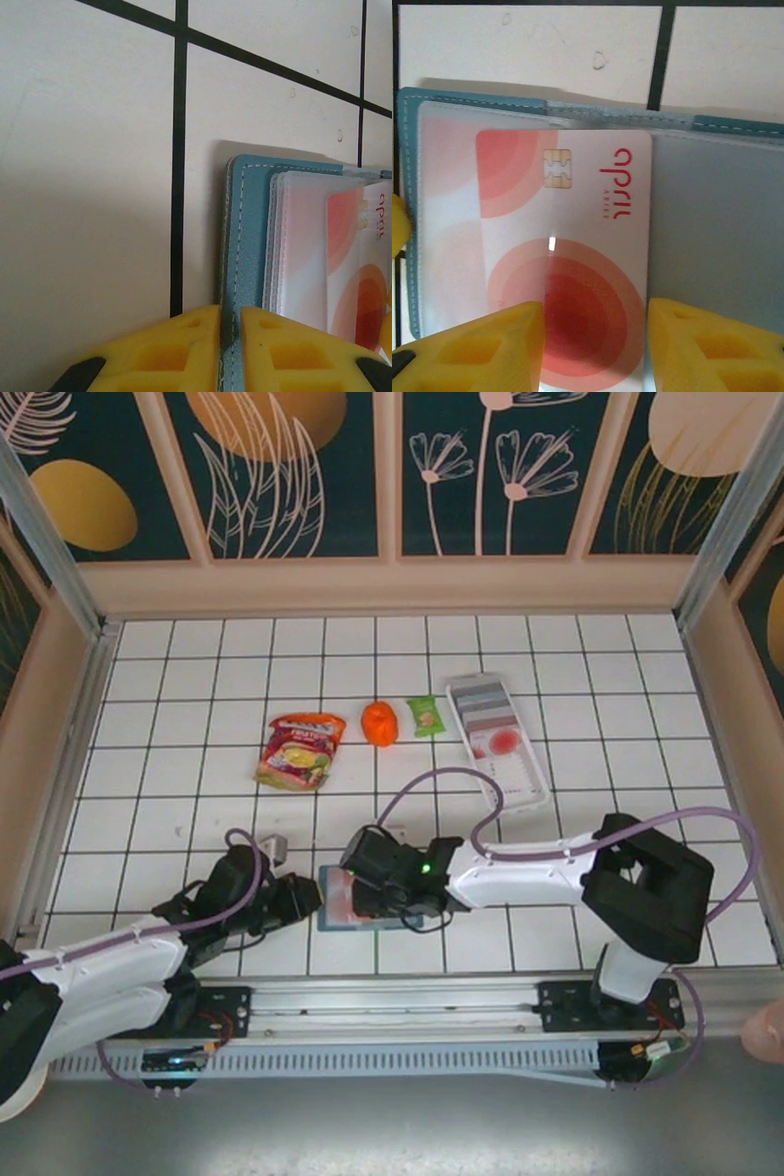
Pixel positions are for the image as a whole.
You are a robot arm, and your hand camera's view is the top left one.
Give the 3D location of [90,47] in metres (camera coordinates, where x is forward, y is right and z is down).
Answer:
(0.074, -0.023, -0.032)

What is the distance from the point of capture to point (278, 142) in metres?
0.113

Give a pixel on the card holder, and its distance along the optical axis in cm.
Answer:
[246,232], 9.4 cm

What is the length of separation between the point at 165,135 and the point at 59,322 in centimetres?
4.9

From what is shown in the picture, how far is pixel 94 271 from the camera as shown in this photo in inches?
3.01

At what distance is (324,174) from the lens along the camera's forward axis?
11.4 cm

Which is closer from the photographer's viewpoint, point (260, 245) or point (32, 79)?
point (32, 79)

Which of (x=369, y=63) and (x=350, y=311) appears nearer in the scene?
(x=350, y=311)

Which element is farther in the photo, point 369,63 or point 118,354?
point 369,63

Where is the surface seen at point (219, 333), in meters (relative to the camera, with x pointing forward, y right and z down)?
(0.091, 0.006, 0.038)

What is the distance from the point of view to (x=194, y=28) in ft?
0.297

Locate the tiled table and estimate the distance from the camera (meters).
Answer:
[63, 165], 0.072 meters

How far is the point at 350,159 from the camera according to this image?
144 millimetres

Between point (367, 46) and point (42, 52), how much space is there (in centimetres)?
14.3

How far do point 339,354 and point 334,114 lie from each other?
101 millimetres

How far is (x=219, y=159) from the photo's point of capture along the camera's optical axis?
0.319 feet

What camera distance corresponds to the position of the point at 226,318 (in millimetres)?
93

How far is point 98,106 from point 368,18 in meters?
0.140

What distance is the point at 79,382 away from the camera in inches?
2.27
